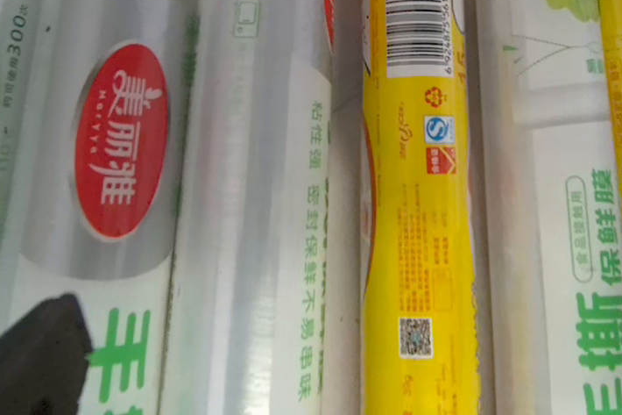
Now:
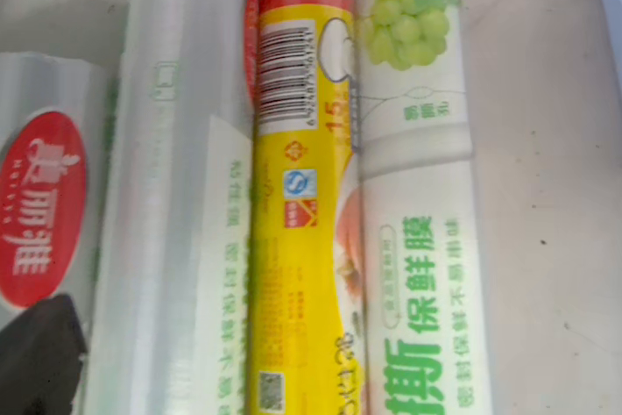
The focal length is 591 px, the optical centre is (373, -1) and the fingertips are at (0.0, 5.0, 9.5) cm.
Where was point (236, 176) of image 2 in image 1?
[317, 118]
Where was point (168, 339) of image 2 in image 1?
[250, 278]
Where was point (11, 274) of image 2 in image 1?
[98, 203]
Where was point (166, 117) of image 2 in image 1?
[246, 54]
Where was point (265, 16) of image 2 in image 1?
out of view
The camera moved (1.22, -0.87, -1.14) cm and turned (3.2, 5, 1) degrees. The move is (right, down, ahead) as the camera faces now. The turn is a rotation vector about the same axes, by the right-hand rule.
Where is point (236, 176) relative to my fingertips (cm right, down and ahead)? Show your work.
Same point in image 1: (317, 118)
Lens distortion: small
With the camera's turn undone = (317, 118) rotated by (-3.2, -5, -1) degrees = (266, 156)
Disparity in x = 266 − 236 = 30 px
Pixels from centre = 266 − 373 = -107 px
Depth = (focal length × move right − pixels from centre × move ahead) ÷ disparity = (591 × 1.22 − (-107) × (-1.14)) ÷ 30 = (721.02 − 121.98) ÷ 30 = 599.04 ÷ 30 = 20.0 cm
Right of the camera ≈ -4.7 cm
Down from the camera ≈ 5.6 cm
From the fingertips = (right, down, depth) − fingertips = (-4.7, 5.6, 20.0) − (0.0, 5.0, 9.5) = (-4.7, 0.6, 10.5) cm
Would the fingertips close on that exact spot? no
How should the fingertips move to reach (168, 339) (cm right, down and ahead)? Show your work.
Same point in image 1: (250, 278)
Lens distortion: small
With the camera's turn undone = (250, 278) rotated by (-3.2, -5, -1) degrees = (196, 329)
Disparity in x = 196 − 168 = 28 px
Pixels from centre = 196 − 373 = -177 px
Depth = (focal length × move right − pixels from centre × move ahead) ÷ disparity = (591 × 1.22 − (-177) × (-1.14)) ÷ 28 = (721.02 − 201.78) ÷ 28 = 519.24 ÷ 28 = 18.5 cm
Right of the camera ≈ -6.4 cm
Down from the camera ≈ 10.0 cm
From the fingertips = (right, down, depth) − fingertips = (-6.4, 10.0, 18.5) − (0.0, 5.0, 9.5) = (-6.4, 5.0, 9.0) cm
Would the fingertips close on that exact spot? no
